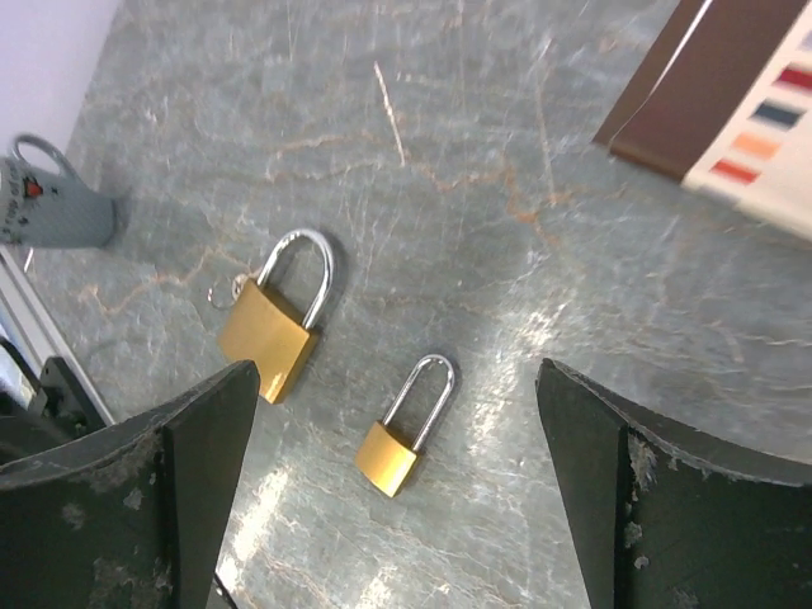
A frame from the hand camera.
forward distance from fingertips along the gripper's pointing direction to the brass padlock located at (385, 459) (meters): 0.021
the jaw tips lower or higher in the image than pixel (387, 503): higher
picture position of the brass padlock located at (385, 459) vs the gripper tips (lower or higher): lower
